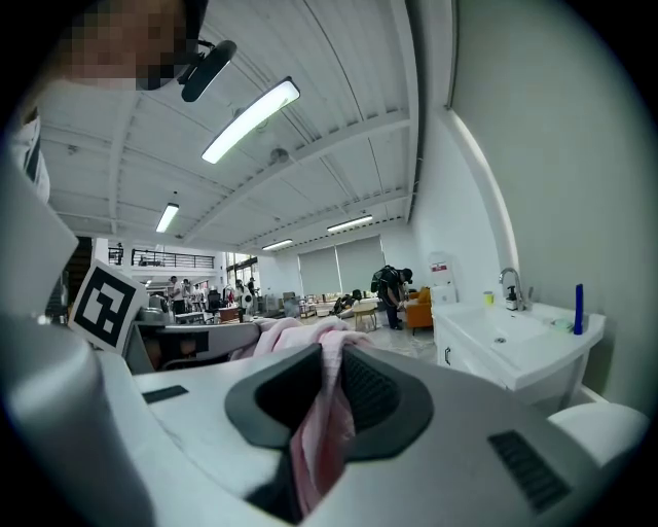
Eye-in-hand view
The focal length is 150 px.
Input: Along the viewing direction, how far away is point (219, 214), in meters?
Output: roughly 2.51 m
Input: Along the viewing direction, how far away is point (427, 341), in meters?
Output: roughly 2.08 m
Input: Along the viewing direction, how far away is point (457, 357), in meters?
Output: roughly 0.64 m
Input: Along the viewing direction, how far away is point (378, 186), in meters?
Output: roughly 2.95 m
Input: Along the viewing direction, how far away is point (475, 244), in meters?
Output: roughly 1.08 m
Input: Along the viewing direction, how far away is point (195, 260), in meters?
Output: roughly 4.45 m
